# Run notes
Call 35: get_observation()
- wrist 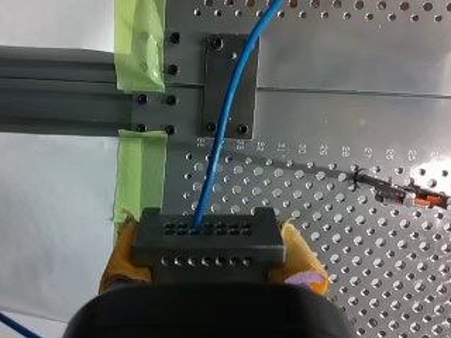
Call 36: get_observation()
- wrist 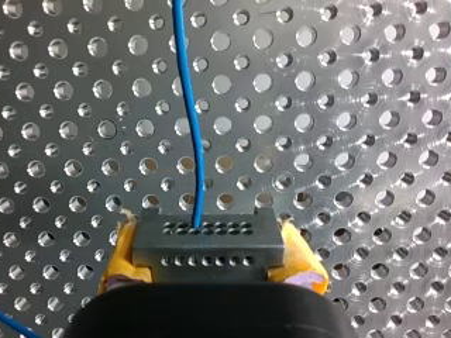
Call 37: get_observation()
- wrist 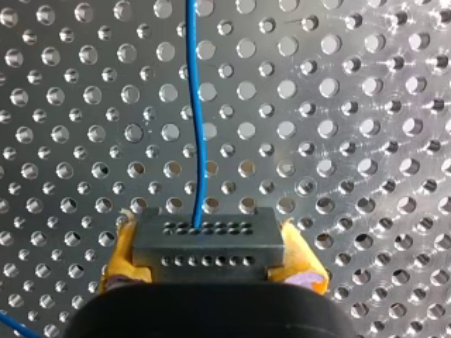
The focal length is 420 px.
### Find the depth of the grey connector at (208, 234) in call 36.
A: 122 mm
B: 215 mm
A

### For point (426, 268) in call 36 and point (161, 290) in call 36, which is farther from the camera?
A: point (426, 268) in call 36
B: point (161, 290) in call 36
A

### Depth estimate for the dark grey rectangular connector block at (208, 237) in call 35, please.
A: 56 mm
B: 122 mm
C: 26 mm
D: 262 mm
B

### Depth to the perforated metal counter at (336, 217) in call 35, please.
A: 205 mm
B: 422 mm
B

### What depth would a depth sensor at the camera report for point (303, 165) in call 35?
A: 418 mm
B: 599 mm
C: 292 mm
A

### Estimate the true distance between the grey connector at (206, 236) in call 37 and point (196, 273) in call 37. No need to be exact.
12 mm.

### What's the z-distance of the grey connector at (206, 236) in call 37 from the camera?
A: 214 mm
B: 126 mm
B

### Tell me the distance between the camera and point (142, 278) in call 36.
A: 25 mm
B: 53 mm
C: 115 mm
C

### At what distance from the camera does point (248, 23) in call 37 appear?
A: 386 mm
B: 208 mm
B

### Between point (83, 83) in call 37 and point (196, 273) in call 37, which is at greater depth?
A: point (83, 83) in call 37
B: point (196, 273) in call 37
A

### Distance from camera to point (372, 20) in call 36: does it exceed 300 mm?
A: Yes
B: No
B

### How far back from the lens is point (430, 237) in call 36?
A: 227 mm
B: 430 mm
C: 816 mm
A

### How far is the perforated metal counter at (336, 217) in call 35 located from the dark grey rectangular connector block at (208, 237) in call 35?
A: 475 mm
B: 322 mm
B

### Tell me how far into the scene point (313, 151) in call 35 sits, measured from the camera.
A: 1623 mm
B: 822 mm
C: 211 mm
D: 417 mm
D

